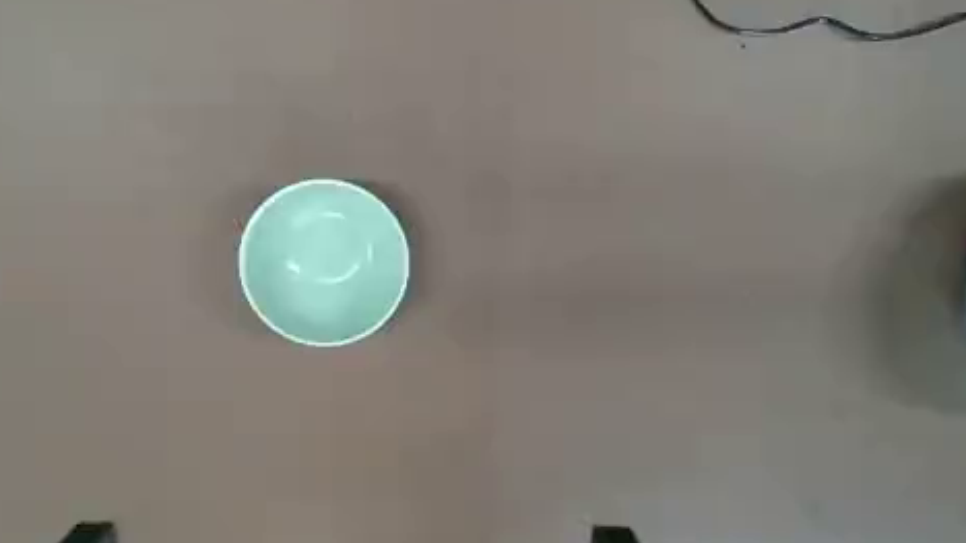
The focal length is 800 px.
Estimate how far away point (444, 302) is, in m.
0.631
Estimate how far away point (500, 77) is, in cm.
59.9
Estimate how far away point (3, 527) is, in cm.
65.3
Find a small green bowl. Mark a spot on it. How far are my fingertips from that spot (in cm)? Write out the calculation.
Where the fingertips would meet: pixel (359, 539), depth: about 15.6 cm
Small green bowl: pixel (323, 252), depth: about 59.9 cm
Ahead = object depth - fingertip depth = 59.9 - 15.6 = 44.3 cm
Right of the fingertips: about -5.0 cm
Down from the fingertips: about -7.1 cm
Distance = sqrt(ahead^2 + right^2 + down^2) = sqrt(44.3^2 + (-5.0)^2 + (-7.1)^2) = 45.1 cm
